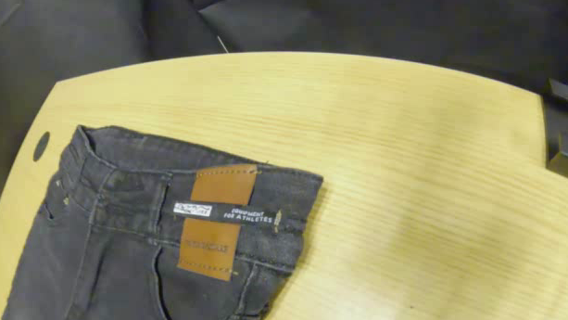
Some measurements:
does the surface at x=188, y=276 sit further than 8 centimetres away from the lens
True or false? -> True.
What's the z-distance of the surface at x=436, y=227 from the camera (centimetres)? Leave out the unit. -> 12.8
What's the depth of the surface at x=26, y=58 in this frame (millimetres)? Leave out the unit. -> 392
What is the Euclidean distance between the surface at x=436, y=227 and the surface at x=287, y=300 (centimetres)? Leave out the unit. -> 8.6
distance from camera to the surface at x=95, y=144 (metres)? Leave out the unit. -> 0.240
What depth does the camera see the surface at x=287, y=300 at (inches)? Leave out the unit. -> 5.3
